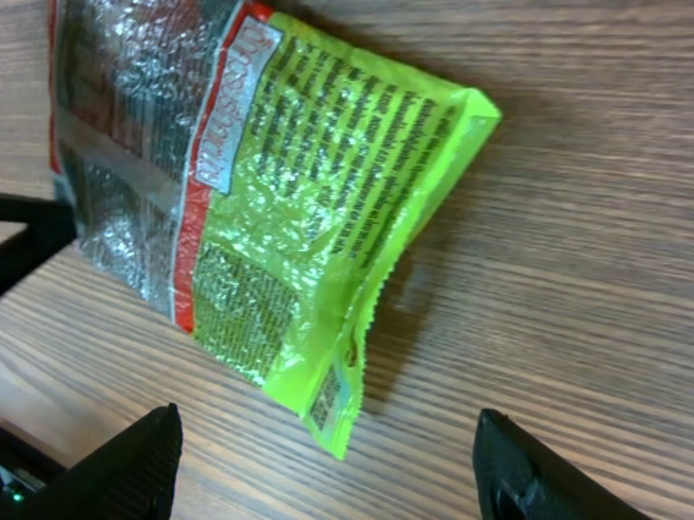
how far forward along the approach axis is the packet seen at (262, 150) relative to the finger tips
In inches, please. 2.6 in
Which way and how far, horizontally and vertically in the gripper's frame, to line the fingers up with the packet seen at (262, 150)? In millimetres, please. Left by 19 mm, up by 43 mm
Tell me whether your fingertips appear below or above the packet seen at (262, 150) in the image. Below
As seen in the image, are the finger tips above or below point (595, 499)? Above
